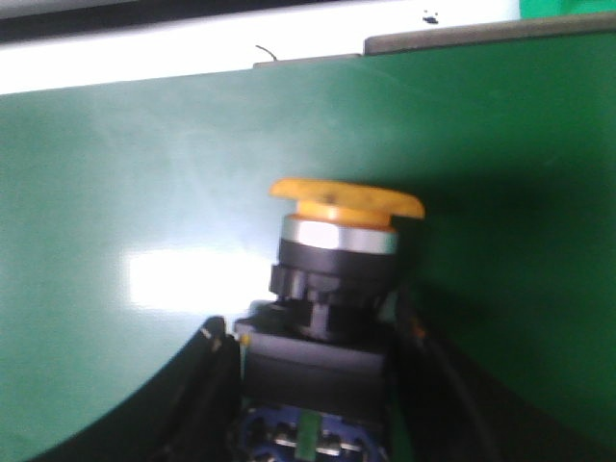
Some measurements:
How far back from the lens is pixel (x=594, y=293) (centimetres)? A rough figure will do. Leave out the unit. 13
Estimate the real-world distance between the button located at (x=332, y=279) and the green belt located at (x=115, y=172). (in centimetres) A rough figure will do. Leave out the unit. 8
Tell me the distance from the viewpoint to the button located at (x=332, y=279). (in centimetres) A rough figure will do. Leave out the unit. 10
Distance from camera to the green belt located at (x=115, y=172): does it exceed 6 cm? yes
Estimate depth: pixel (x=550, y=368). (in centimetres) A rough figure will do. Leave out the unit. 13
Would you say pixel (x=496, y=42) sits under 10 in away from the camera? yes
